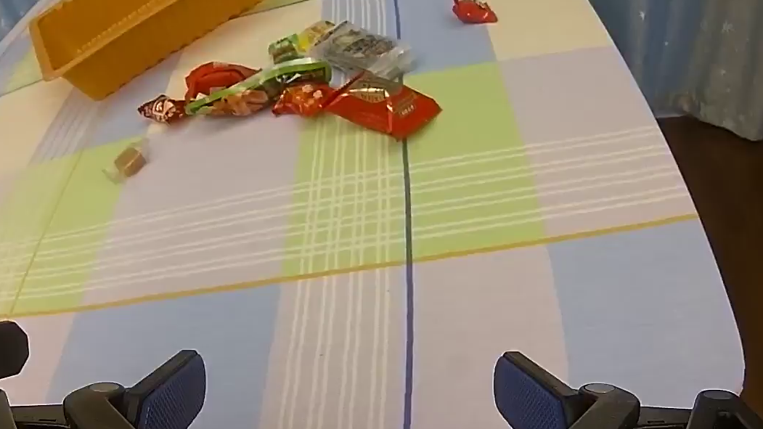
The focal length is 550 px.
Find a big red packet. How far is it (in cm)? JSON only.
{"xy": [388, 108], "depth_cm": 34.3}
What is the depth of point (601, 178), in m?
0.297
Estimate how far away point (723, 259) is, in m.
1.020
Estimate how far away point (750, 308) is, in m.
0.931
